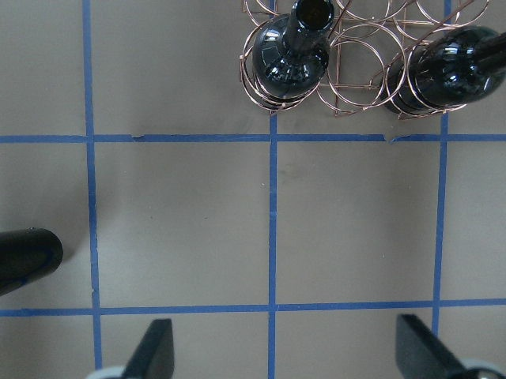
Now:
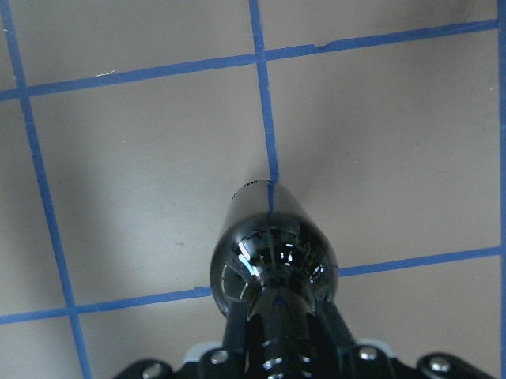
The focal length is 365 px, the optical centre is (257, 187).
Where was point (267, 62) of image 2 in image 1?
[95, 143]
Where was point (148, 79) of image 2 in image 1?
[2, 143]
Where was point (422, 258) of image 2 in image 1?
[205, 307]
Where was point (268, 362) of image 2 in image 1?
moved
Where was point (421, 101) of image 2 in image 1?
[210, 186]
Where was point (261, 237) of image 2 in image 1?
out of view
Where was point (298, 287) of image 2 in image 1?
moved
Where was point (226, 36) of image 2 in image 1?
[65, 121]
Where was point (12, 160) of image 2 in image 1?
out of view
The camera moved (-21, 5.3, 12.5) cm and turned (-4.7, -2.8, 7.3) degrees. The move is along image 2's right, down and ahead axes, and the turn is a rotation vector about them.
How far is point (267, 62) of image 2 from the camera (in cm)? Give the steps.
In image 1: (95, 143)
Lens distortion: small
Corrected for the turn = (95, 143) rotated by (4.7, 2.8, -7.3) degrees = (108, 133)
Disparity in x = 108 − 267 = -159 px
Pixels from centre = 108 − 257 = -149 px
Depth = (focal length × move right − pixels from centre × move ahead) ÷ disparity = (365 × (-21) − (-149) × 12.5) ÷ (-159) = (-7665 − (-1862.5)) ÷ (-159) = -5802.5 ÷ (-159) = 36.5 cm
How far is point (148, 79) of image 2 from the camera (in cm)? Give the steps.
In image 1: (2, 143)
Lens distortion: small
Corrected for the turn = (2, 143) rotated by (4.7, 2.8, -7.3) degrees = (20, 145)
Disparity in x = 20 − 148 = -128 px
Pixels from centre = 20 − 257 = -237 px
Depth = (focal length × move right − pixels from centre × move ahead) ÷ disparity = (365 × (-21) − (-237) × 12.5) ÷ (-128) = (-7665 − (-2962.5)) ÷ (-128) = -4702.5 ÷ (-128) = 36.7 cm
